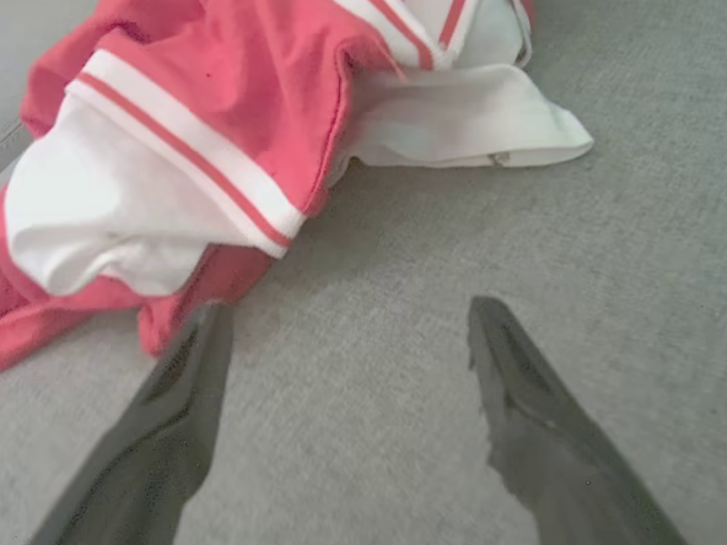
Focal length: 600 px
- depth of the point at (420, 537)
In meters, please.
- 0.141 meters
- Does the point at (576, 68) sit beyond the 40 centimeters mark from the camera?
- no
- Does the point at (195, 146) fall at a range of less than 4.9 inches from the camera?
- no
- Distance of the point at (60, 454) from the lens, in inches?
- 7.3 inches
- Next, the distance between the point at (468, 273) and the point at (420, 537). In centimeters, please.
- 7.5 centimeters
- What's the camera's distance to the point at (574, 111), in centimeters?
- 20.8 centimeters
